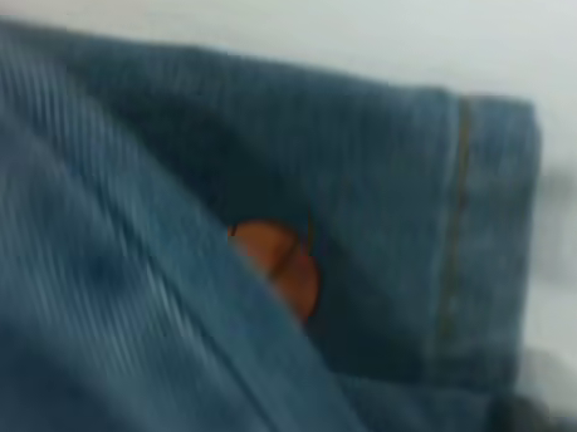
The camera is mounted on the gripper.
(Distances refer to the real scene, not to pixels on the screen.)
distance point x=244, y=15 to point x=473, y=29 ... 5.4 centimeters
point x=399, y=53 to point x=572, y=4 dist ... 4.2 centimeters
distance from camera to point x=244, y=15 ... 18.7 centimeters
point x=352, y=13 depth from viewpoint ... 18.5 centimeters
